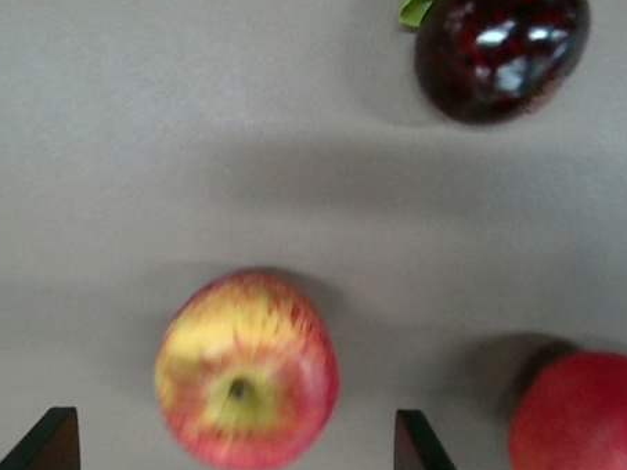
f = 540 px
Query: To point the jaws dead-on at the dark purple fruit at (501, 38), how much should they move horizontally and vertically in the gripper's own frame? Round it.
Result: Right: 9 centimeters; up: 13 centimeters.
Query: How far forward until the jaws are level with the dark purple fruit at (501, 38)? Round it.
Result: 3 centimeters.
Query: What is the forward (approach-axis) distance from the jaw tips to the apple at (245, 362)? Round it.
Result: 3 centimeters.
